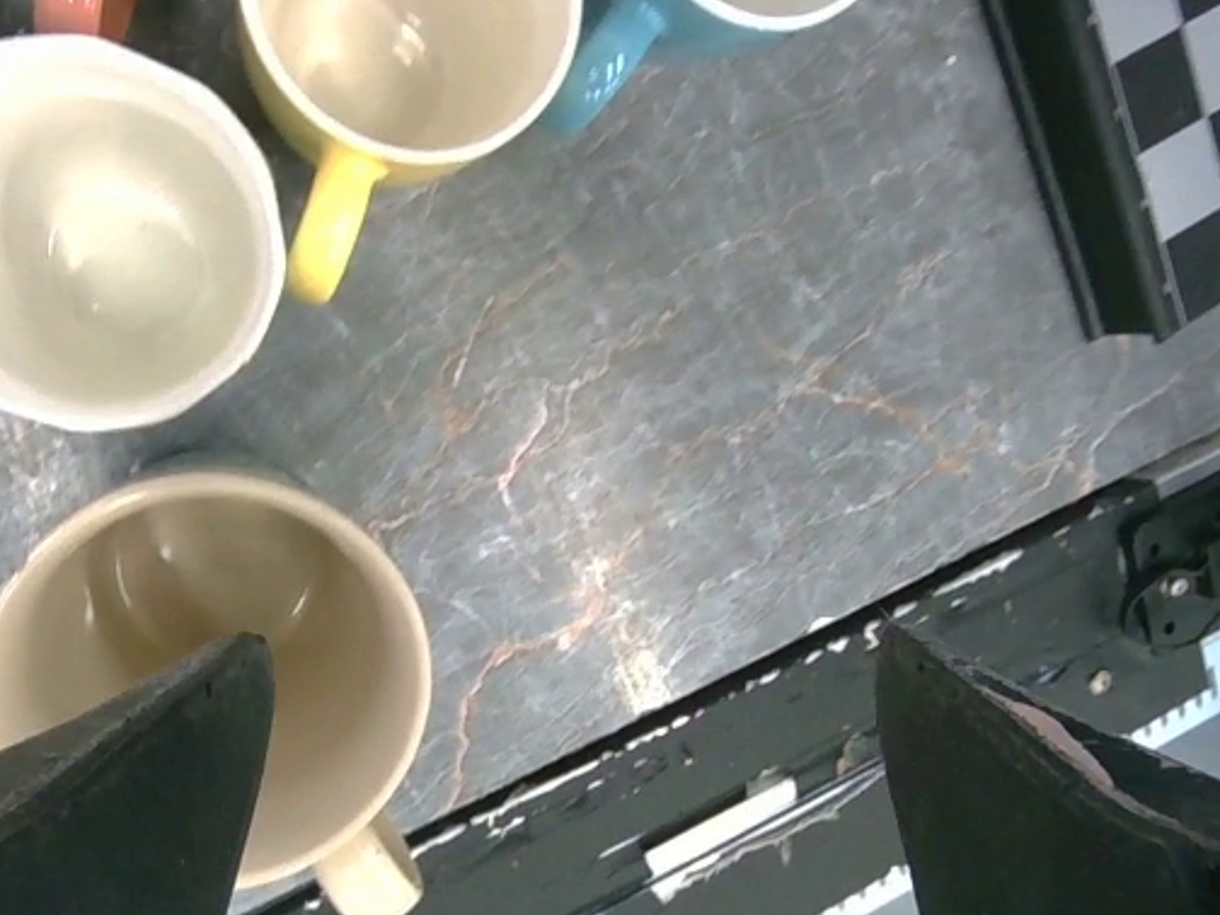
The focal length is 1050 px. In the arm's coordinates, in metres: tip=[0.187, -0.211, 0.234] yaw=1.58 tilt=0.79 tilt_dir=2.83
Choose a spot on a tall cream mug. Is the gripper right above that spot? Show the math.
Tall cream mug: at (405, 35)
Spot straight below the gripper: (374, 489)
Error right in the image ≈ 0.012 m
Error up in the image ≈ 0.147 m
Image right, in the arm's axes = (cos(yaw), sin(yaw)) = (cos(1.58), sin(1.58)) = (-0.009, 1.000)
Image up, in the arm's axes = (-sin(yaw), cos(yaw)) = (-1.000, -0.009)
Move = error right * image right + error up * image up = 0.012 * (-0.009, 1.000) + 0.147 * (-1.000, -0.009) = (-0.147, 0.011) m
Target = tip + move = (0.187, -0.211) + (-0.147, 0.011) = (0.040, -0.200) m
Length of the move = sqrt((-0.147)^2 + 0.011^2) = 0.147 m
Lined up (within 0.02 m)? 0.147 >= 0.02, so no
